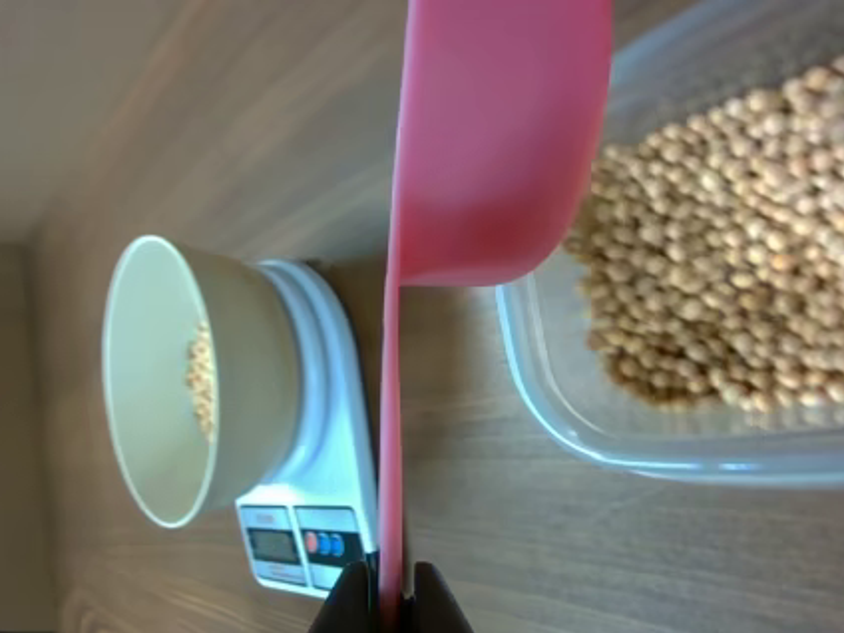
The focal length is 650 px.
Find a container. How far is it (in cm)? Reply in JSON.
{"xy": [221, 460], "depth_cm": 32.0}
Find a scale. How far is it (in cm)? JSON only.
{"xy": [309, 508], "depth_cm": 40.3}
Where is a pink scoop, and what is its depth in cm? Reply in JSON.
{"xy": [508, 58], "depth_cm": 9.7}
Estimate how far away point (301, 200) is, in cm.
43.1
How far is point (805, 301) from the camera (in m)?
0.188
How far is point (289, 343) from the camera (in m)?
0.358
